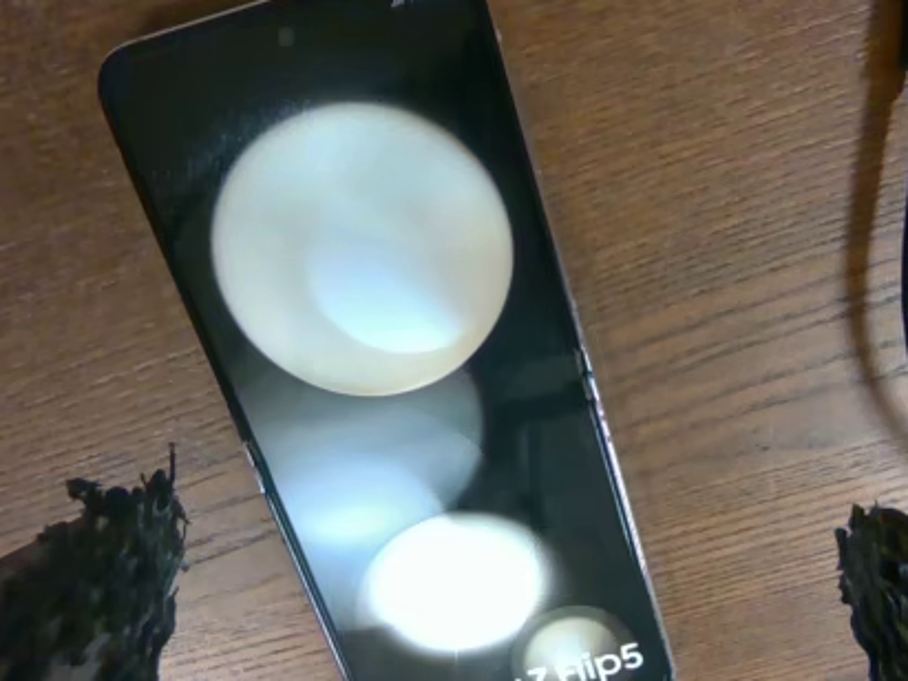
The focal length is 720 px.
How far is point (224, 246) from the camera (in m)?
0.13
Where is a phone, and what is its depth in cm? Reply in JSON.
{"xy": [312, 111], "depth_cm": 12.8}
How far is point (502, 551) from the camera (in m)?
0.15
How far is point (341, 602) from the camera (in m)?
0.15
